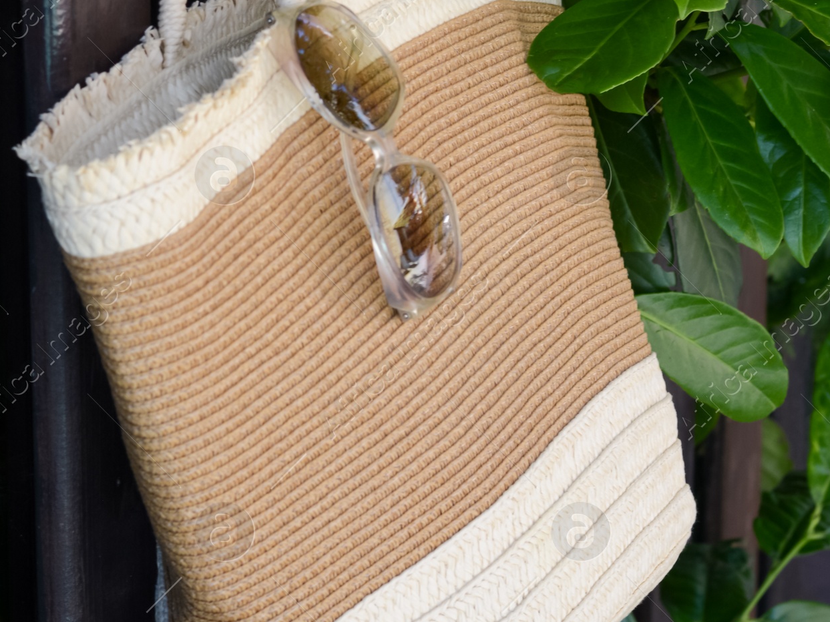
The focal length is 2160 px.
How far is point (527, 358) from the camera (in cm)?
103.5
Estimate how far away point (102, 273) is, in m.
0.865
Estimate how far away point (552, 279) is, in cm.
106.8
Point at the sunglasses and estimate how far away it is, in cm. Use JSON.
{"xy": [393, 179], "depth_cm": 94.4}
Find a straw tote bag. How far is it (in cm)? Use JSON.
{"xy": [289, 330], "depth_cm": 92.3}
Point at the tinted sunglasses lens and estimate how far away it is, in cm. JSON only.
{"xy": [417, 225], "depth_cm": 94.5}
